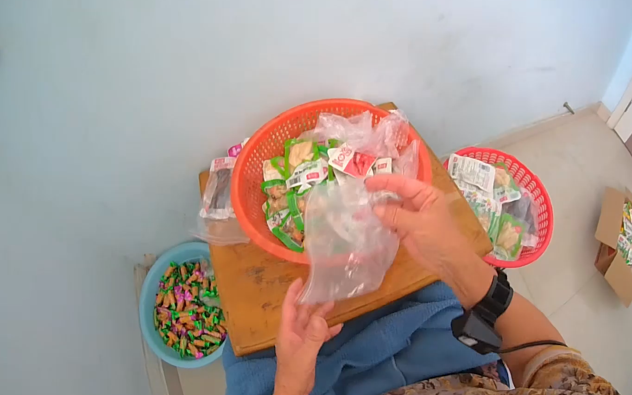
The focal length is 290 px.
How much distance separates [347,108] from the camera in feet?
2.119

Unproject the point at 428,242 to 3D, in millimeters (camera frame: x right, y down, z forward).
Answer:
(121, 46, 286)

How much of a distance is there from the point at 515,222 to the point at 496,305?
0.510m

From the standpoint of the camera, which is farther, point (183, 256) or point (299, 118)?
point (183, 256)

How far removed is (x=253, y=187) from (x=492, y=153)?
2.411 feet

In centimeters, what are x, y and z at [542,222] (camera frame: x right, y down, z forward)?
(68.0, 5.8, 65.3)

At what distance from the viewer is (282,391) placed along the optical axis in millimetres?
291

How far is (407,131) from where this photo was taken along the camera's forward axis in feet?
1.848

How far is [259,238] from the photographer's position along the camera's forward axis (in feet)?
1.580

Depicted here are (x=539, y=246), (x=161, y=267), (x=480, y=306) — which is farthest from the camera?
(x=161, y=267)

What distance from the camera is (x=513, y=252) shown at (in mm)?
629

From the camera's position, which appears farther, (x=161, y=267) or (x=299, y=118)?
(x=161, y=267)

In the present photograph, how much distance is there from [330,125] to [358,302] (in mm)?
367

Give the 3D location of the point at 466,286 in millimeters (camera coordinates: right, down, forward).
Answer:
(175, 100, 286)

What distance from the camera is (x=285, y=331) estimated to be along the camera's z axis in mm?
340

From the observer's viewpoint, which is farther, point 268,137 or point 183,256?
point 183,256

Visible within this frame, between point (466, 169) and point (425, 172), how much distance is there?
1.036ft

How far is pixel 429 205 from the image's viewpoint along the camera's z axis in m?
0.306

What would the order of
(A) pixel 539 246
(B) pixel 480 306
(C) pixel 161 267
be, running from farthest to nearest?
(C) pixel 161 267 → (A) pixel 539 246 → (B) pixel 480 306

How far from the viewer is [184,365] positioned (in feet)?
2.678

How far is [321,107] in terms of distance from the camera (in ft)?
2.146

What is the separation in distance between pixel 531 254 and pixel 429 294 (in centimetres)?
33.7

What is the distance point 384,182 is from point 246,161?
0.360 meters
